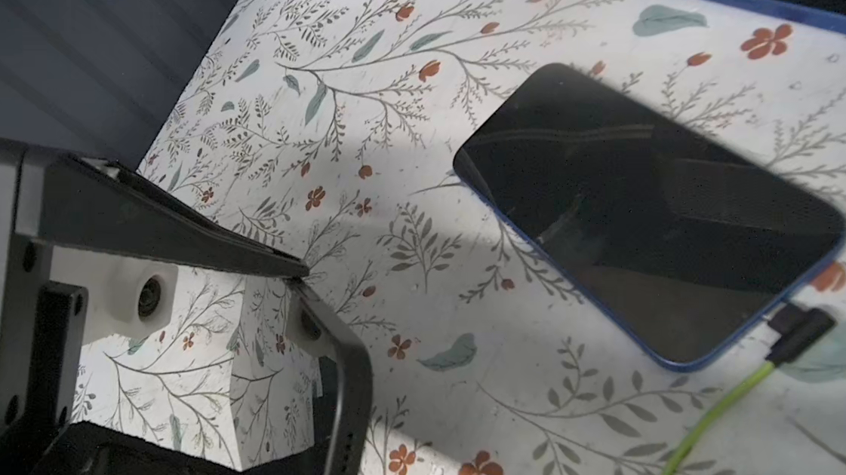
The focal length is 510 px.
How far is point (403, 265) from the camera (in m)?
0.268
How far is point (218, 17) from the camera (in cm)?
63.2
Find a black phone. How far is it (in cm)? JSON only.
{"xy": [669, 225], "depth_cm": 19.4}
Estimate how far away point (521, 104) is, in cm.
26.0
